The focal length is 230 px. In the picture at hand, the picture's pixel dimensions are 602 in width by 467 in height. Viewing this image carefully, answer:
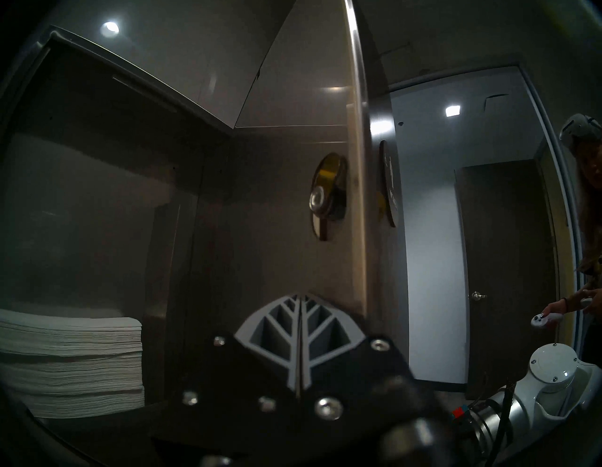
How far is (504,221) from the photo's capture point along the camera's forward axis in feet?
6.991

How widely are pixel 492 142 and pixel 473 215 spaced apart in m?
0.874

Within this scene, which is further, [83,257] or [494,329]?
[494,329]

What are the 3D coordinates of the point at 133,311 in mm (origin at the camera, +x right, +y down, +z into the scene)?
(-299, 138, 371)

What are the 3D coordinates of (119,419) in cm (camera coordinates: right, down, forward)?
(-24.9, 25.4, 23.6)

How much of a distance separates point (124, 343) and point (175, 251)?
0.157 metres

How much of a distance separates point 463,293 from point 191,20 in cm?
297.6

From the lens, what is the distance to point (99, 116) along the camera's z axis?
0.324m

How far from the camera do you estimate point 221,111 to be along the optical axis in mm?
456

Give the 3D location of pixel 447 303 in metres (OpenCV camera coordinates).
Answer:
(1.639, 0.765, 2.380)

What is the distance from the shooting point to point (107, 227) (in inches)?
13.58

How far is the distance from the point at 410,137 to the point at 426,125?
24.5 centimetres

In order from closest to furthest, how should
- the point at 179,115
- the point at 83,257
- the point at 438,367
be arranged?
the point at 83,257 < the point at 179,115 < the point at 438,367

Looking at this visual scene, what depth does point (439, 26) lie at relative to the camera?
95.6cm

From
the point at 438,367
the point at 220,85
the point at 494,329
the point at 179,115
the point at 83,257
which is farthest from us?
the point at 438,367

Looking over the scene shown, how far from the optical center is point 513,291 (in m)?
1.991

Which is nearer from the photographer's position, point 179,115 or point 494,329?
point 179,115

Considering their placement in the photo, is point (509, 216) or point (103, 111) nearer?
point (103, 111)

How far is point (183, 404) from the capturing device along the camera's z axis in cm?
5.2

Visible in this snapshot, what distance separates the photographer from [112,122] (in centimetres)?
34.7

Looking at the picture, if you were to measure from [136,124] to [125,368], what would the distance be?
16.59 inches

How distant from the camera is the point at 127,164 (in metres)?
0.376

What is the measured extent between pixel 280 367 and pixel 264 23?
0.885 metres
